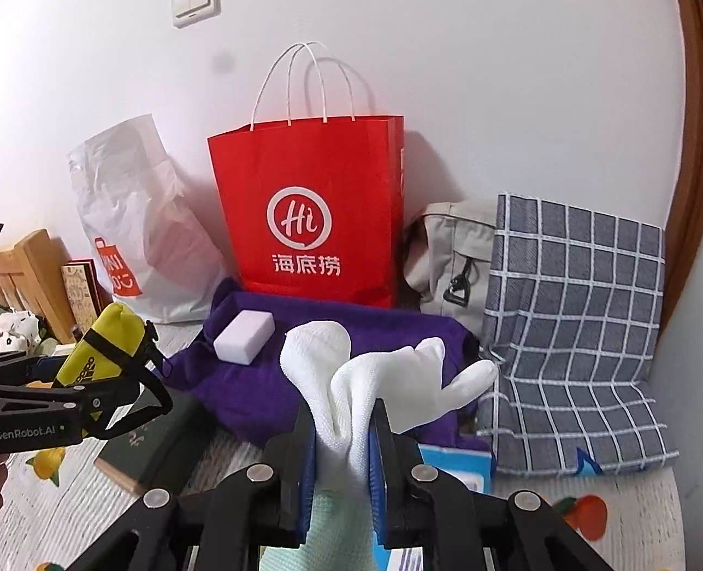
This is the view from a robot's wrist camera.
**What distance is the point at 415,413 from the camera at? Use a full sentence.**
The z-distance from the camera to the point at 415,413 is 12.2 centimetres.

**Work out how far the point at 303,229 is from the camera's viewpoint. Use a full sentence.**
The point at 303,229 is at a depth of 41.5 centimetres.

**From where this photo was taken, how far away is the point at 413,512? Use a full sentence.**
The depth of the point at 413,512 is 6.1 centimetres.

